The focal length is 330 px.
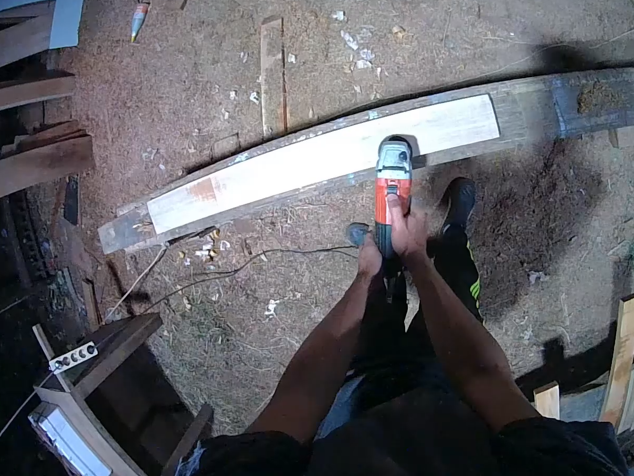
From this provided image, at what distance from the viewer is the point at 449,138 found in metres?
0.575

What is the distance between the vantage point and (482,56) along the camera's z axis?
0.906 metres

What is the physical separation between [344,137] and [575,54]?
1.017 m

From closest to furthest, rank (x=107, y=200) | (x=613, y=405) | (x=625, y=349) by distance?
(x=625, y=349)
(x=613, y=405)
(x=107, y=200)

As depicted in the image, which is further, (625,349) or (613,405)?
(613,405)

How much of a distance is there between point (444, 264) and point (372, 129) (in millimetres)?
660

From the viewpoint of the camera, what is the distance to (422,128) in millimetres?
582

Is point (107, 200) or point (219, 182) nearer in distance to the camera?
point (219, 182)

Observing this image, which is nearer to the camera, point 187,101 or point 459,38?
point 459,38

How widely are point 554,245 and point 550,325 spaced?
41.8 centimetres

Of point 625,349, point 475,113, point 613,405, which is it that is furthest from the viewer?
point 613,405

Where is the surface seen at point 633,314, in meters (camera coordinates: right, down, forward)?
(1.061, 0.288, 0.688)

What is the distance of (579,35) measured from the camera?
2.417ft

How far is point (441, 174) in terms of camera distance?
1157 millimetres

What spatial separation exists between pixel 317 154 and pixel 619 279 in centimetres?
147.4

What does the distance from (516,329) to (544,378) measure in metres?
0.447

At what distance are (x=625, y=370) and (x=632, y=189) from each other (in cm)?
79.5

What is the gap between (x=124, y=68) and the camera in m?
1.223

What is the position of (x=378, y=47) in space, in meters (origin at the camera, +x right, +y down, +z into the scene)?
(0.188, -0.661, 0.970)

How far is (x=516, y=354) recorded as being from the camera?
4.079 feet

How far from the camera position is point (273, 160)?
2.296ft

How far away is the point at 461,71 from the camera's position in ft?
3.069

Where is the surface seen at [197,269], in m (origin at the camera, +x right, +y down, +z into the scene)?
(-0.558, 0.145, 1.429)
